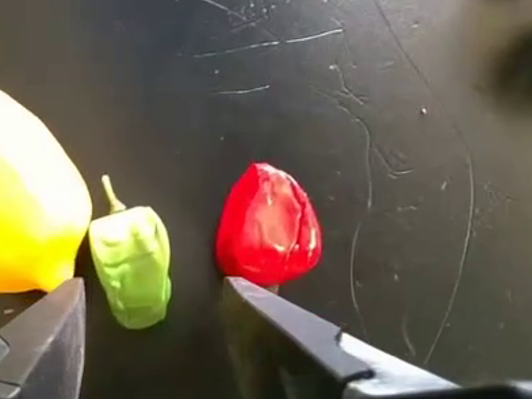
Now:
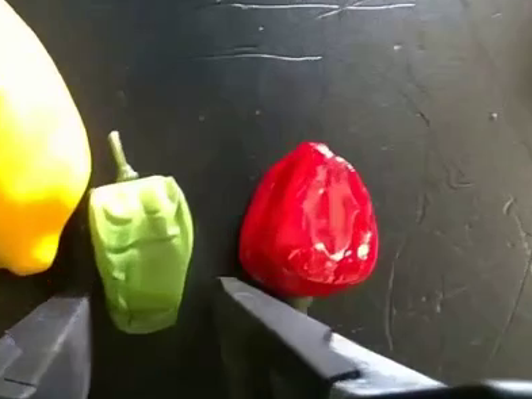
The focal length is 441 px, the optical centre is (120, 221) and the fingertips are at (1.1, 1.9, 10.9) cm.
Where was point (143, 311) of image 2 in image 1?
[137, 310]
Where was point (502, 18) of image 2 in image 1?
[421, 27]
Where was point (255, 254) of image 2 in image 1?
[226, 256]
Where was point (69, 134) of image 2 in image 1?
[70, 187]
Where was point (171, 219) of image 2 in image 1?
[151, 238]
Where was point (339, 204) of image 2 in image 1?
[283, 210]
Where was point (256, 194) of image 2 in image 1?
[224, 207]
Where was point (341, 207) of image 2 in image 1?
[285, 212]
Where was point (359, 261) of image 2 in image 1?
[306, 252]
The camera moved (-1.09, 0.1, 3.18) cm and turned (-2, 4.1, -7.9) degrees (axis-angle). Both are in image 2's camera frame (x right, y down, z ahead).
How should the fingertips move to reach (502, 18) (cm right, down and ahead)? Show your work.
Same point in image 1: (421, 27)
Lens distortion: small
Without the rotation = (421, 27) rotated by (2, -4.1, 7.9) degrees = (404, 58)
Disparity in x = 404 − 502 = -98 px
Pixels from centre = 404 − 120 = 284 px
Depth = (focal length × move right − pixels from centre × move ahead) / disparity = (441 × (-1.09) − 284 × 3.18) / (-98) = (-480.69 − 903.12) / (-98) = -1383.81 / (-98) = 14.1 cm
Right of the camera = (x − centre x) × depth / focal length = (502 − 120) × 14.1 / 441 = 12.2 cm
Down from the camera = (y − centre y) × depth / focal length = (18 − 221) × 14.1 / 441 = -6.5 cm
From the fingertips = (right, down, depth) − fingertips = (12.2, -6.5, 14.1) − (1.1, 1.9, 10.9) = (11.1, -8.4, 3.2) cm
If I closed now, would that point be between the fingertips? no
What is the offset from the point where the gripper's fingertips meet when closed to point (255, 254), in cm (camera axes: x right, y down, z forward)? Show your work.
Same point in image 1: (226, 256)
Lens distortion: small
Without the rotation = (226, 256) rotated by (2, -4.1, 7.9) degrees = (188, 252)
Disparity in x = 188 − 255 = -67 px
Pixels from centre = 188 − 120 = 68 px
Depth = (focal length × move right − pixels from centre × move ahead) / disparity = (441 × (-1.09) − 68 × 3.18) / (-67) = (-480.69 − 216.24) / (-67) = -696.93 / (-67) = 10.4 cm
Right of the camera = (x − centre x) × depth / focal length = (255 − 120) × 10.4 / 441 = 3.2 cm
Down from the camera = (y − centre y) × depth / focal length = (254 − 221) × 10.4 / 441 = 0.8 cm
From the fingertips = (right, down, depth) − fingertips = (3.2, 0.8, 10.4) − (1.1, 1.9, 10.9) = (2.1, -1.1, -0.5) cm
If I closed now, would that point be between the fingertips? maybe
